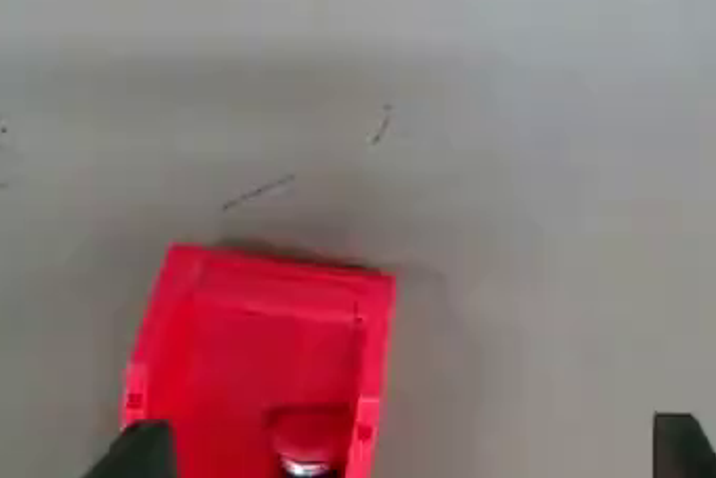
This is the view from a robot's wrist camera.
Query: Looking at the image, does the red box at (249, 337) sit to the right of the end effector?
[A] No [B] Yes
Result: A
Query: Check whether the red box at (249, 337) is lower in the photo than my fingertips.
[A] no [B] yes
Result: A
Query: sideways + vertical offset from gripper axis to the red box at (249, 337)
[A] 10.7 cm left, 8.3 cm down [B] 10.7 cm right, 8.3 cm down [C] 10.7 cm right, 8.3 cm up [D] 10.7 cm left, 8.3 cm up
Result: A
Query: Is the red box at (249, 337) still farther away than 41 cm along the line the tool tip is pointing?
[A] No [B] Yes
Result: A
